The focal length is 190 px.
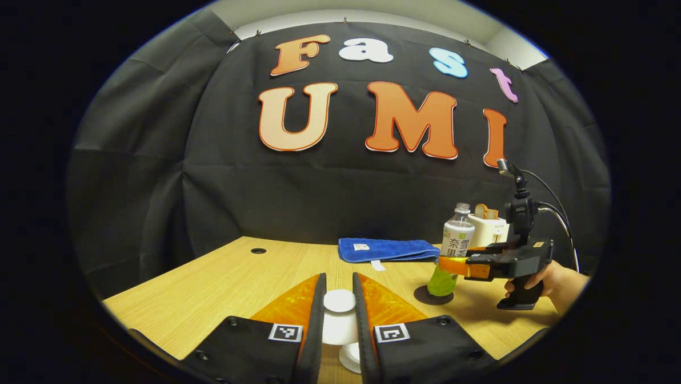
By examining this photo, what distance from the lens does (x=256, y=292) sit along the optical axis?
0.306 metres

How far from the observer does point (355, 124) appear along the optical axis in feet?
1.967

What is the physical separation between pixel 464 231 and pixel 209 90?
1017 mm

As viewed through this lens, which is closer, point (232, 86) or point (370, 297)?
point (370, 297)

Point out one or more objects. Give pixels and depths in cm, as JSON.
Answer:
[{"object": "bottle", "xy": [453, 249], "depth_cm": 27.1}, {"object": "table", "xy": [228, 280], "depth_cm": 32.5}, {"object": "teacup lid", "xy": [339, 301], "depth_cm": 10.0}, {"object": "blue towel", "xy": [385, 249], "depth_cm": 57.2}, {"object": "coaster", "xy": [431, 299], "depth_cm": 29.7}]

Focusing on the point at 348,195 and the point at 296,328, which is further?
the point at 348,195

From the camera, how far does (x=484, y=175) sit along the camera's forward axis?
0.527m

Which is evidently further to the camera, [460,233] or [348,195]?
[348,195]

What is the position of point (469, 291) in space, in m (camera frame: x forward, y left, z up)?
(0.293, -0.315, -0.268)

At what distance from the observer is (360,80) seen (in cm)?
57.2

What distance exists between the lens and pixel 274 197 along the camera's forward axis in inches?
25.62

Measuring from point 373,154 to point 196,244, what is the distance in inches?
33.31

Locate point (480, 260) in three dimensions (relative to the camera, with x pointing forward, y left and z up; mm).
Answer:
(210, -227, -121)

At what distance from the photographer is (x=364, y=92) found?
0.578m

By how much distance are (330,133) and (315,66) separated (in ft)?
1.146

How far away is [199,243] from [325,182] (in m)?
0.632

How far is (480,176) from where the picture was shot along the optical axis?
1.752 ft

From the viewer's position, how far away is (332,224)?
662 mm
